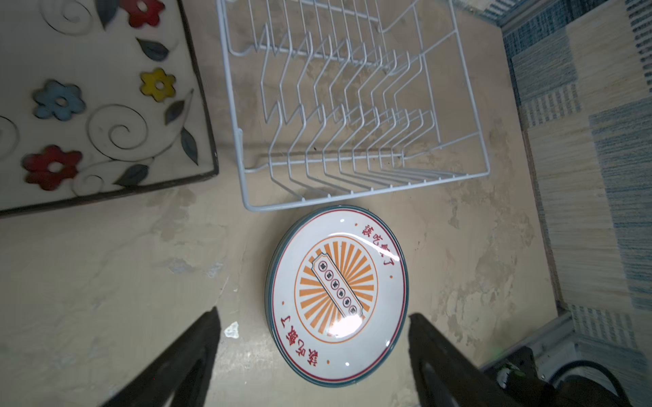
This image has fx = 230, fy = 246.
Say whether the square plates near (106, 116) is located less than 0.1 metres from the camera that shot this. no
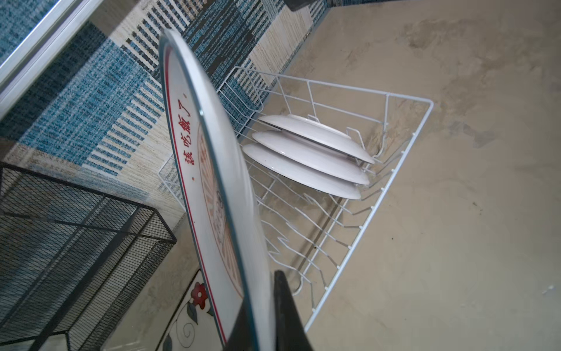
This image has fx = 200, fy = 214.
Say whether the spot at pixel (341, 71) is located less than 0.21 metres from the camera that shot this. no
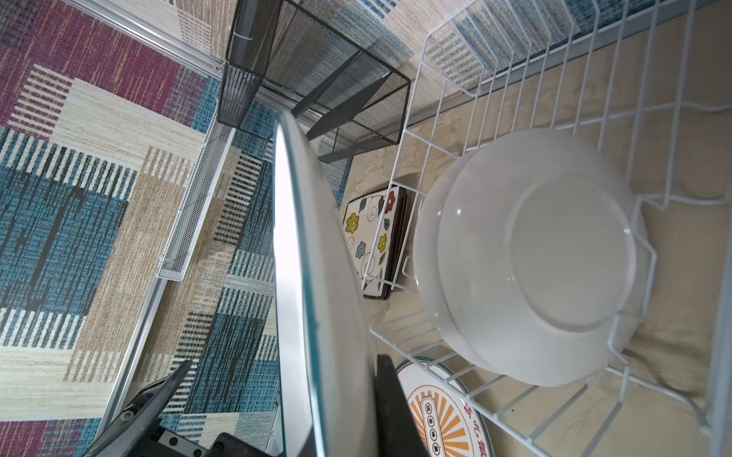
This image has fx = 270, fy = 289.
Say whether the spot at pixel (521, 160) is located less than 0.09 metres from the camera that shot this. no
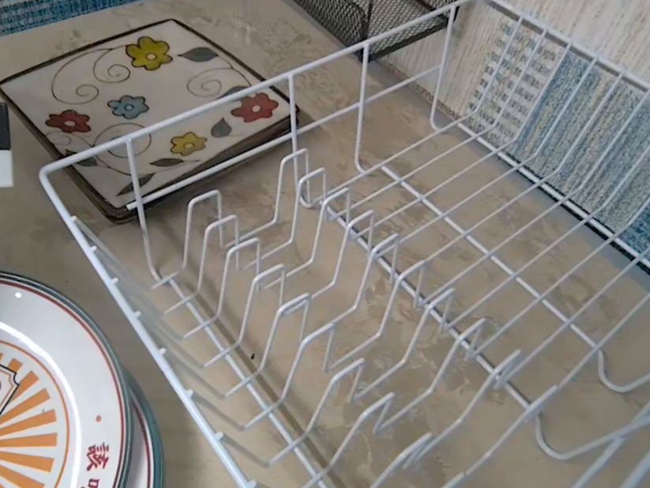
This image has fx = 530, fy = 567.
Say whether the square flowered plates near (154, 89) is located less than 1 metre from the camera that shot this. yes
